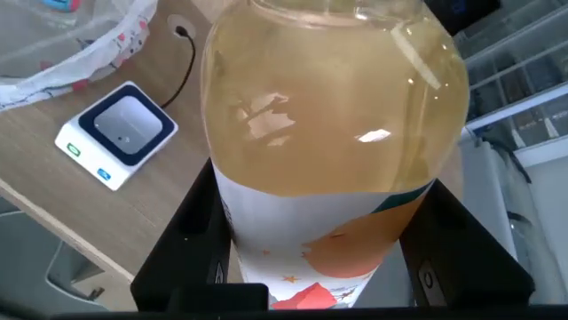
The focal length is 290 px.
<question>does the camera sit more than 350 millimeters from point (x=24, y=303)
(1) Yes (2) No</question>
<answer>1</answer>
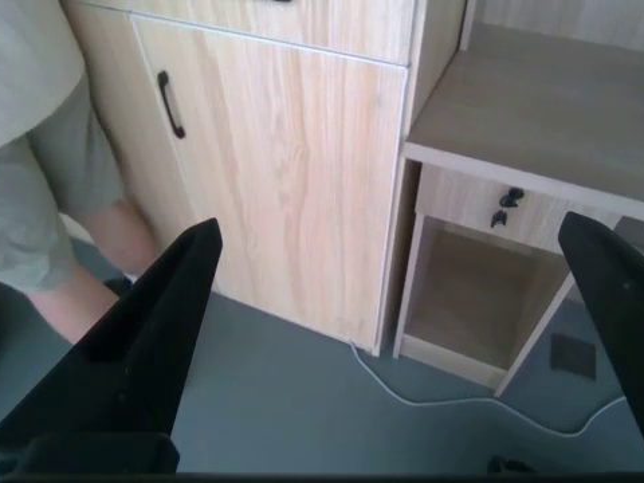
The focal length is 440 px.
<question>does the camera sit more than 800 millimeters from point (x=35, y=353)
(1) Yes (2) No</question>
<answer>1</answer>
